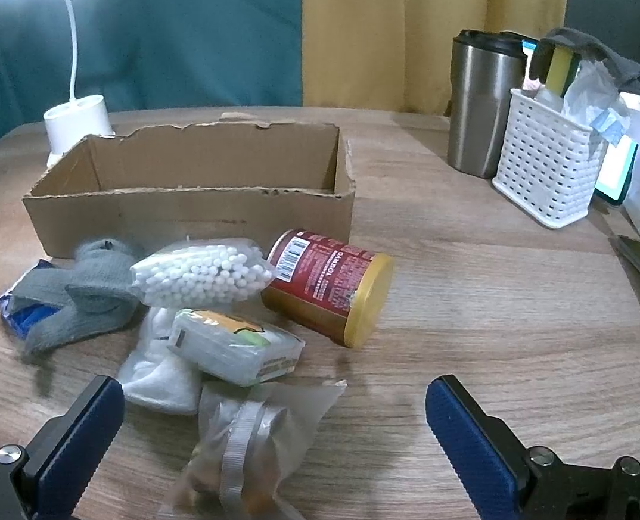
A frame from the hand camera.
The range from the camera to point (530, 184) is 33.2 centimeters.
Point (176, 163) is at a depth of 32.5 centimeters.
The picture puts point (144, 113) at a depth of 54.7 centimeters.
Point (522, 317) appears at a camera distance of 24.3 centimeters.
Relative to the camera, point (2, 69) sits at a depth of 44.9 centimeters.
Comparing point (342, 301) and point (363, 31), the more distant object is point (363, 31).
